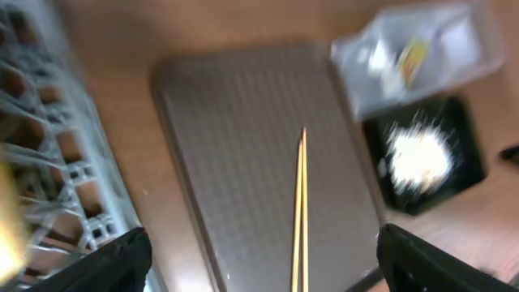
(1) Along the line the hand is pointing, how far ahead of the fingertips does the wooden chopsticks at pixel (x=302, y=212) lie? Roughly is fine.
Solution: about 24 cm
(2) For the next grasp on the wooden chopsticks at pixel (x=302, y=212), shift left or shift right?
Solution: right
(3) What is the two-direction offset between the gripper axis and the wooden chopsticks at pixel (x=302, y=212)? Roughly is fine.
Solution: right: 6 cm and down: 19 cm
